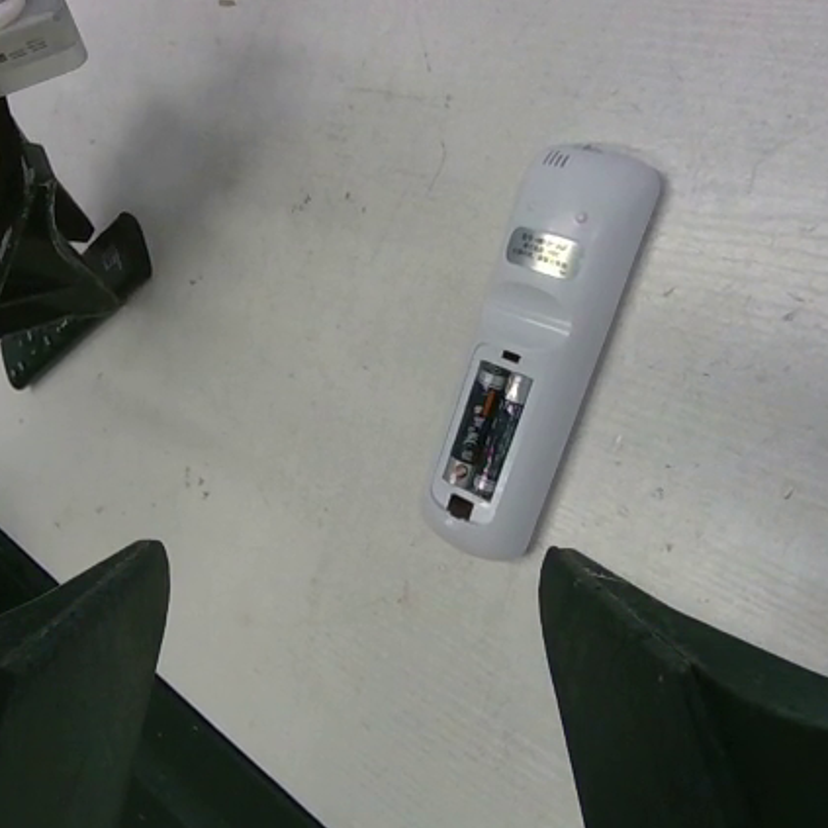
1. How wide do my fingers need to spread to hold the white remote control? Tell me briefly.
I'd say 0.041 meters.
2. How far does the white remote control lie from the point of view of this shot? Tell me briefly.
It's roughly 0.237 meters from the lens.
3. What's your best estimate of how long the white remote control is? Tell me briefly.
I'd say 0.138 meters.
